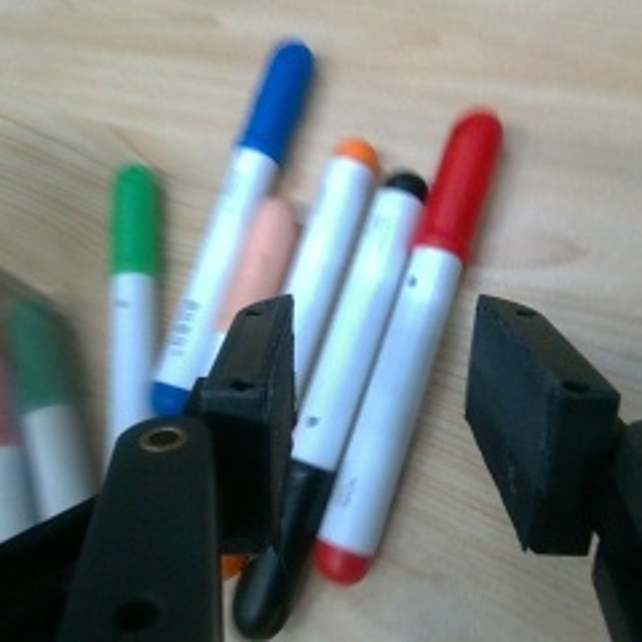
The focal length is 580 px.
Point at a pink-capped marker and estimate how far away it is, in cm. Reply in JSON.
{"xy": [357, 517], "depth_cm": 14.7}
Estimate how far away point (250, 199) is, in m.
0.19
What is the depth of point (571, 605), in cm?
13.7
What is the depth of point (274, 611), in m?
0.15
